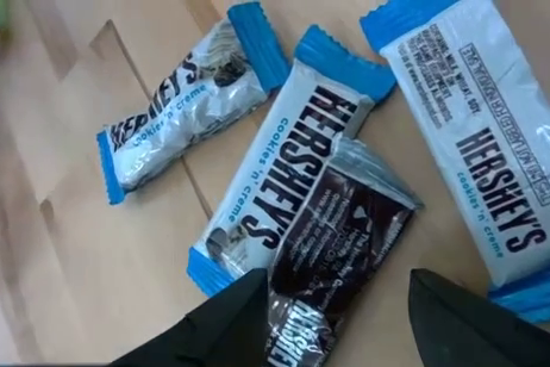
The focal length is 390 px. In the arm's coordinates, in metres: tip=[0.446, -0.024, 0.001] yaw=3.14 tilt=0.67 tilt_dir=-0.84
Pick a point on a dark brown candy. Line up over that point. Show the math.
Dark brown candy: pixel (332, 243)
Where the gripper would land: (341, 285)
Offset right in the image ≈ -0.001 m
Offset up in the image ≈ 0.011 m
Image right, in the arm's axes = (cos(yaw), sin(yaw)) = (cos(3.14), sin(3.14)) = (-1.000, 0.002)
Image up, in the arm's axes = (-sin(yaw), cos(yaw)) = (-0.002, -1.000)
Move = offset right × image right + offset up × image up = -0.001 × (-1.000, 0.002) + 0.011 × (-0.002, -1.000) = (0.001, -0.011) m
Target = tip + move = (0.446, -0.024) + (0.001, -0.011) = (0.447, -0.035) m
Distance to move = √(0.001² + (-0.011)²) = 0.011 m
Lined up to begin with (within 0.02 m)? 0.011 < 0.02, so yes
